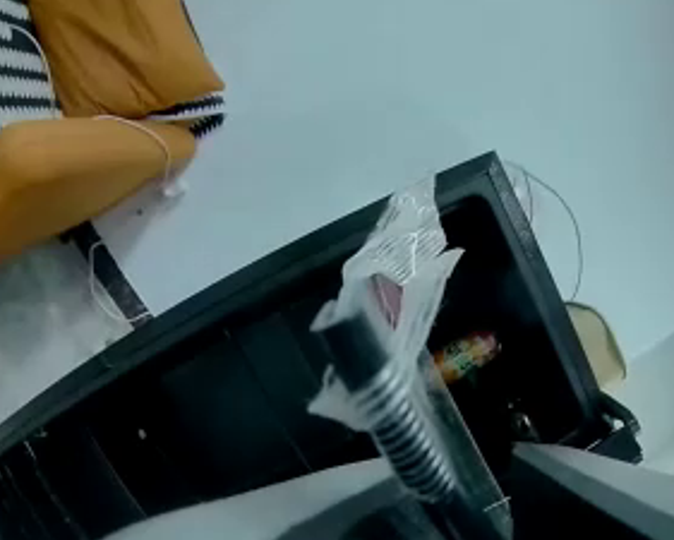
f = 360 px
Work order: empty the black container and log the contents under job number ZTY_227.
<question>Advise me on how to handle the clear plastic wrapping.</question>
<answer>Grip it gently and lift it slowly so that the thin plastic doesn't tear or snag.</answer>
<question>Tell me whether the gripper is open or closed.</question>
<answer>It's hard to tell, because the gripper's jaws can't be made out clearly in this view.</answer>
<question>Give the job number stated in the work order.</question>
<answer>ZTY_227</answer>
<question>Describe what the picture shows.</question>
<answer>A tilted view shows a long black open container with crinkled clear plastic, a ribbed dark object and a small colourful item in or over it, with orange-brown cushion-like objects and a white cable at the upper left.</answer>
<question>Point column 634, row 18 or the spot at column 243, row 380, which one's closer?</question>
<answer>the spot at column 243, row 380</answer>
